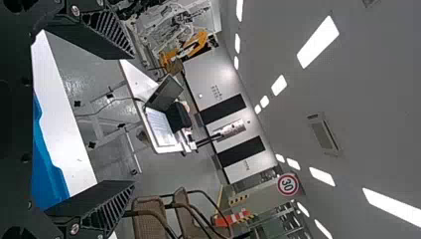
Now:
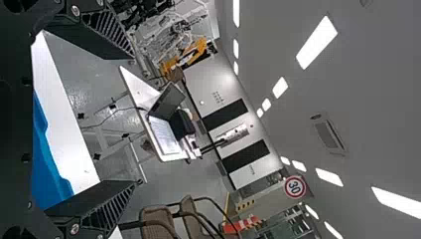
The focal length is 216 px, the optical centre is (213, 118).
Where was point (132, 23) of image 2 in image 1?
[133, 11]
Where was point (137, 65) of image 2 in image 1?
[137, 55]
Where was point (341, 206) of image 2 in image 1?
[331, 205]
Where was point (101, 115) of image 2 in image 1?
[98, 103]
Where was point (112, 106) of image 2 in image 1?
[109, 95]
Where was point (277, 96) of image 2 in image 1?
[276, 93]
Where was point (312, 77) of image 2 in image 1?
[311, 76]
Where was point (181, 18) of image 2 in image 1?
[183, 9]
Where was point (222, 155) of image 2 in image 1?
[218, 150]
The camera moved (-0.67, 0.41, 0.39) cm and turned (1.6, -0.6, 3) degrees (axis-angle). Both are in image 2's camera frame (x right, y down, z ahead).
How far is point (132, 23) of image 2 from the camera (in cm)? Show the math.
Same point in image 1: (133, 11)
Lens distortion: small
Without the rotation = (133, 11) rotated by (-1.6, 0.6, -3) degrees = (131, 23)
Disparity in x = 131 - 132 = -1 px, too small to triangulate
Depth ≈ 315.0 cm
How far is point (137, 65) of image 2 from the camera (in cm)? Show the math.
Same point in image 1: (137, 55)
Lens distortion: small
Without the rotation = (137, 55) rotated by (-1.6, 0.6, -3) degrees = (137, 66)
Disparity in y = 66 - 65 = 1 px, too small to triangulate
Depth ≈ 435.2 cm
